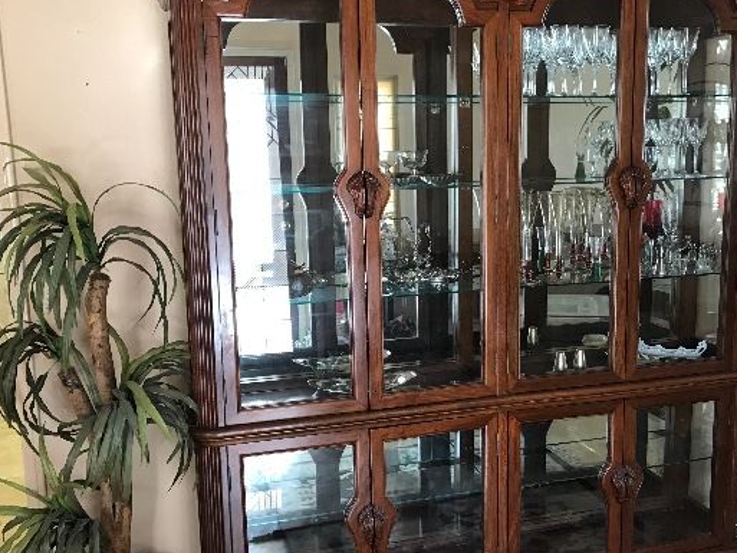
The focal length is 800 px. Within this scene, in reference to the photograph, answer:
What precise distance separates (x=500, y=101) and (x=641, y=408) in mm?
1063

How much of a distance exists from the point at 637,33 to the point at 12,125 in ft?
5.88

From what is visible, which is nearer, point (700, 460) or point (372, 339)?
point (372, 339)

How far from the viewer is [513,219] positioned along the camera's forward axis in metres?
2.27

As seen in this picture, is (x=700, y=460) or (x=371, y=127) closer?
(x=371, y=127)

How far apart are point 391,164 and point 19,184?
41.6 inches

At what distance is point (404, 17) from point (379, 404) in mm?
1060

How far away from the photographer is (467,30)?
221 cm

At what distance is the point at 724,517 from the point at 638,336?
2.42 feet

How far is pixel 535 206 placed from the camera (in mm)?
2363

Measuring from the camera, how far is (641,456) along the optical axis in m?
2.50

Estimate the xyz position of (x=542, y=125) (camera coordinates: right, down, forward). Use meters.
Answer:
(0.52, -0.45, 2.35)

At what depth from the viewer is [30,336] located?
2125 mm

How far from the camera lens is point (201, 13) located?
2.00 meters

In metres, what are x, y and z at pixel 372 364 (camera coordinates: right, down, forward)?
(0.01, 0.24, 2.21)

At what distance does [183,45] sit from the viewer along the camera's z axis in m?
2.00

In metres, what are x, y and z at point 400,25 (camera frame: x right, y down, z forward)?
(0.09, -0.68, 2.16)

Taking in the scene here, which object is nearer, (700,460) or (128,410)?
(128,410)

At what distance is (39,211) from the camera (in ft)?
6.89

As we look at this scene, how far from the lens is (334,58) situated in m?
2.13

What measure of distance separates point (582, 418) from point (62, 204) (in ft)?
5.27
